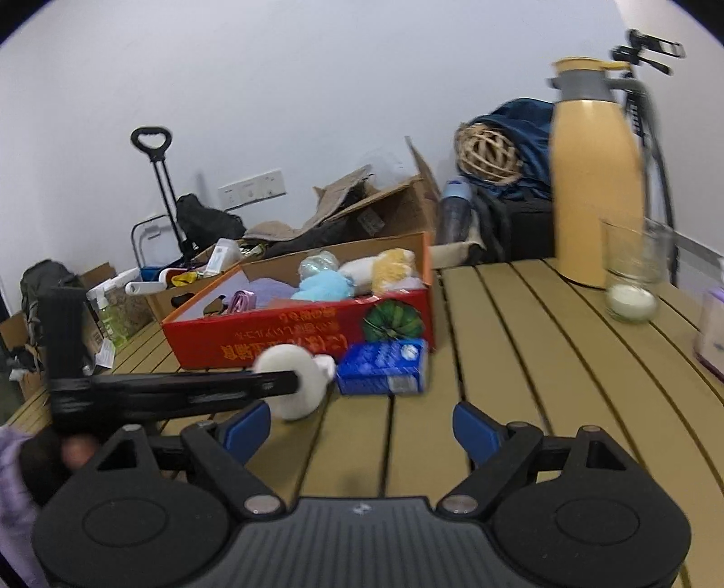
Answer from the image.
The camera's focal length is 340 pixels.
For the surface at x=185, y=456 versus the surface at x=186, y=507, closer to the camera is the surface at x=186, y=507.
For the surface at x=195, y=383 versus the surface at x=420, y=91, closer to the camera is the surface at x=195, y=383.
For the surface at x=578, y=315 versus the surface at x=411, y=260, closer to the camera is the surface at x=578, y=315.
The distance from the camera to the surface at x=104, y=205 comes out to 44.6 in.
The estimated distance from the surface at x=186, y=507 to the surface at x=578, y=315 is 15.4 in.
